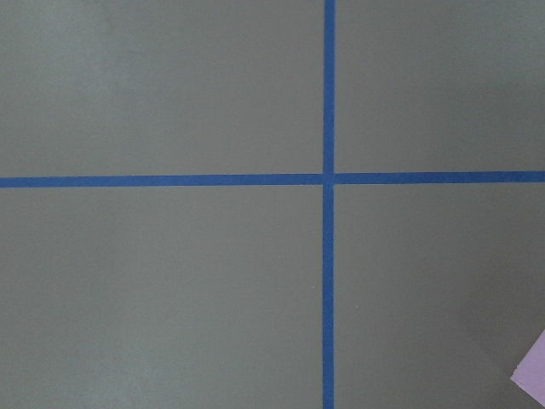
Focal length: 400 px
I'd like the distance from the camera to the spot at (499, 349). About 0.340 meters
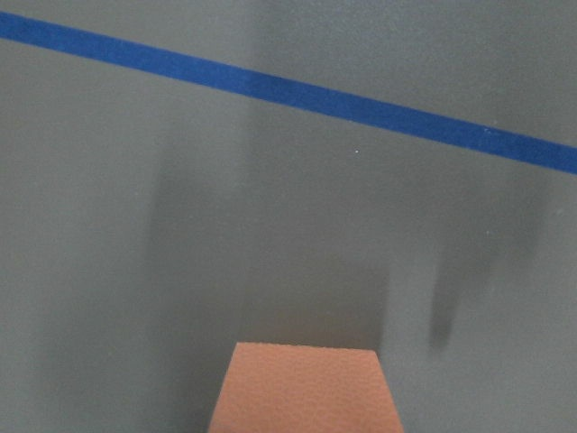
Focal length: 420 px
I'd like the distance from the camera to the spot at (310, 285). About 0.178 meters
